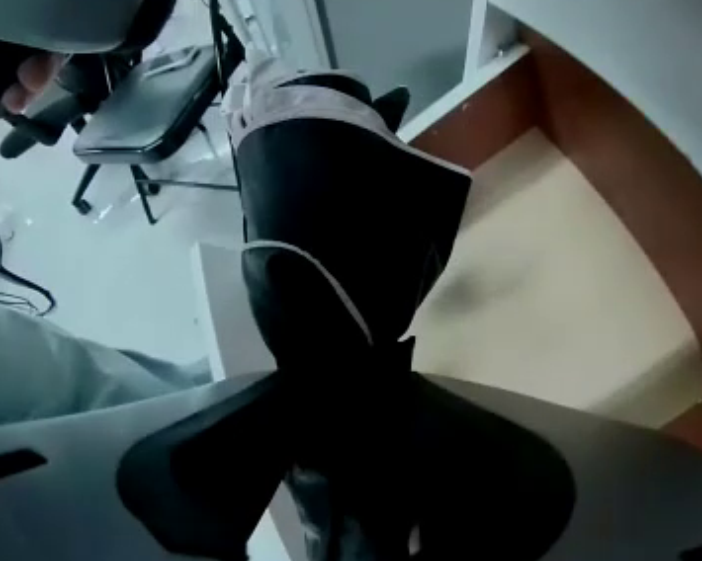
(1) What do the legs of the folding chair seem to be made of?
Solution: Metal
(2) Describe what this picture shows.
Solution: A gripper's dark jaws are at a black item with pale edging beside an open drawer with reddish-brown sides, with a dark folding chair on a pale floor in the background.
(3) How far from the camera would you say the open wooden drawer at pixel (x=576, y=271) is? Measure in centimeters.
Solution: 21.5 centimeters
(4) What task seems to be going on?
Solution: Handling a black item by an open drawer
